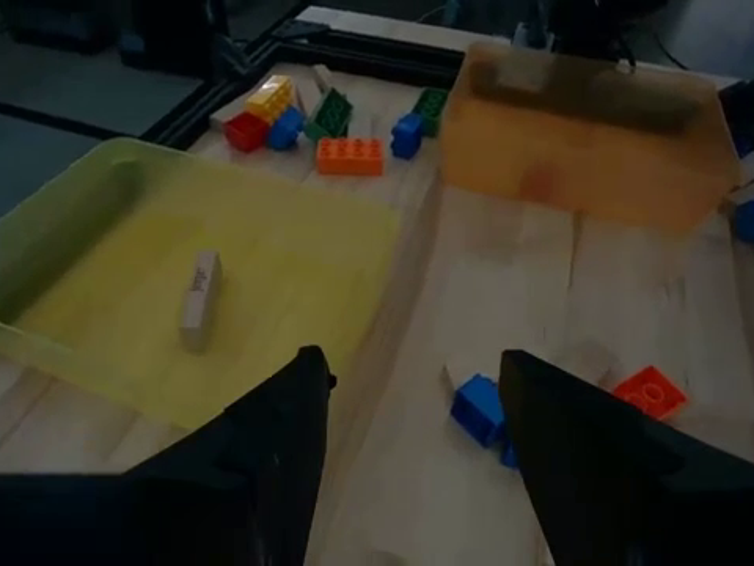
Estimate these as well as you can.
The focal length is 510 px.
> What lateral offset separates the yellow tray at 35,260 from the gripper's fingertips?
0.263 m to the left.
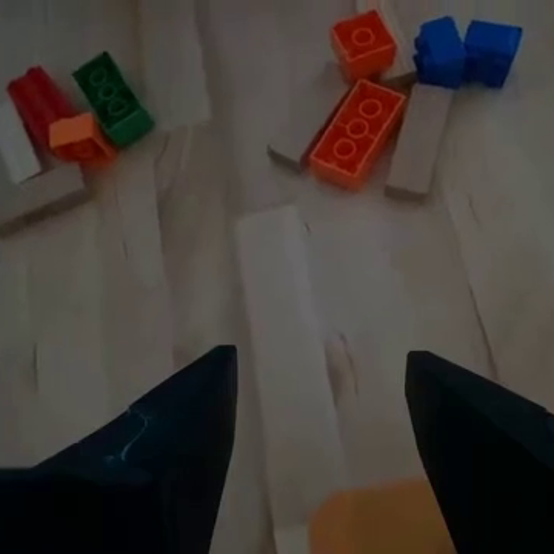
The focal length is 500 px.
> What lateral offset separates the green brick at 111,94 from the gripper's fingertips?
0.131 m to the left.
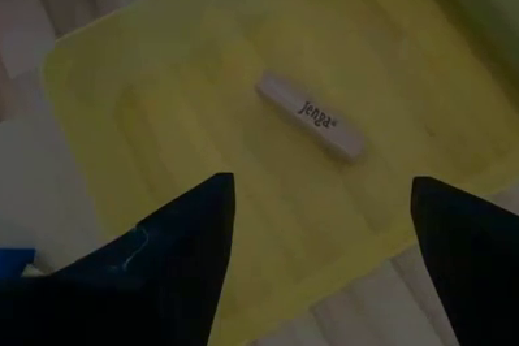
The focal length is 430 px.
> What lateral offset separates the yellow tray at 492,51 from the gripper's fingertips?
0.122 m to the right.
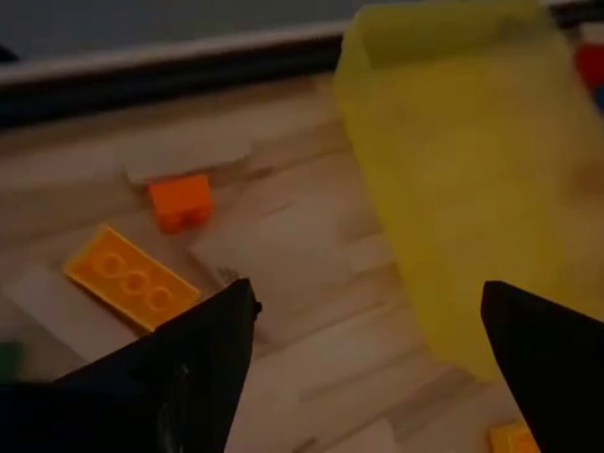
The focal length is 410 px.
> What lateral offset separates the small orange brick at 179,200 from the gripper's fingertips?
0.100 m to the left.
